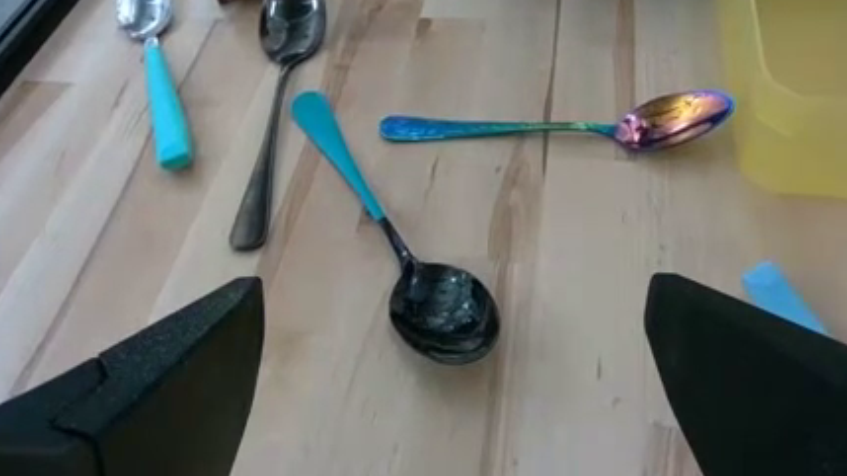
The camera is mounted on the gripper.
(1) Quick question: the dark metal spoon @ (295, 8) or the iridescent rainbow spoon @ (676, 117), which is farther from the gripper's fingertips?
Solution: dark metal spoon
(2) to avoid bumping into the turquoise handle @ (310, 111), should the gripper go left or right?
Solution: right
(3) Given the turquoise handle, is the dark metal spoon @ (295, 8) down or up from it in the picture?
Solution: up
